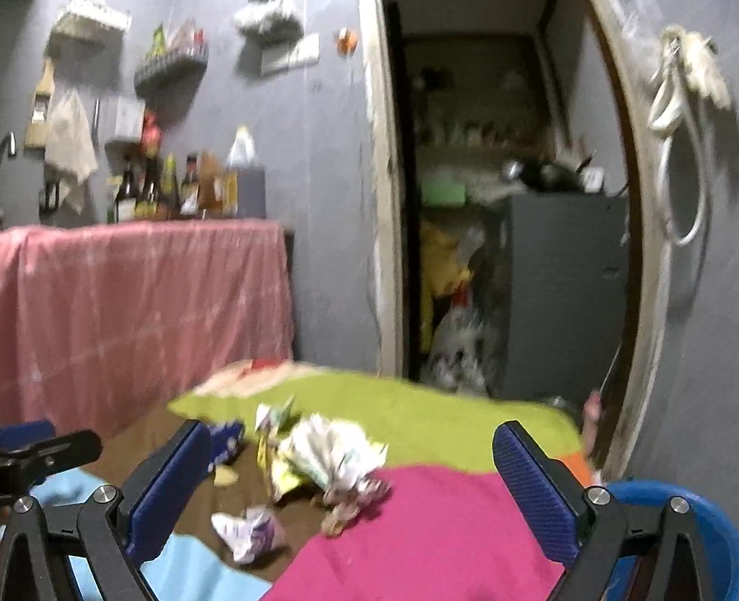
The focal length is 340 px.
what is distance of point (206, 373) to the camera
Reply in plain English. Roughly 49.7cm from the viewpoint.
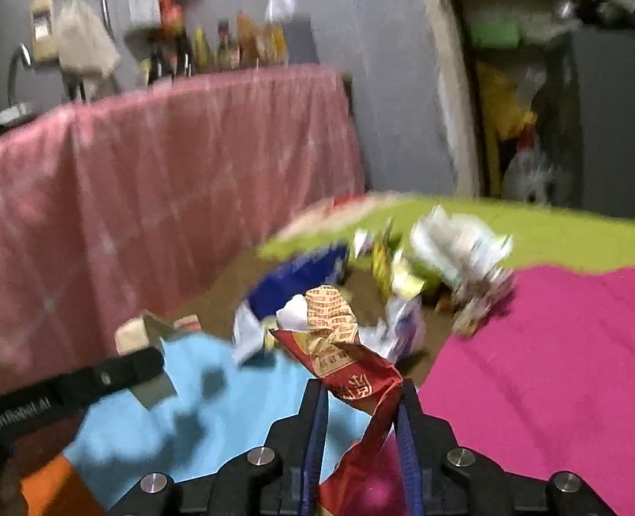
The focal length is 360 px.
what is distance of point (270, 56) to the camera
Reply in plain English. Roughly 69.6cm from the viewpoint.
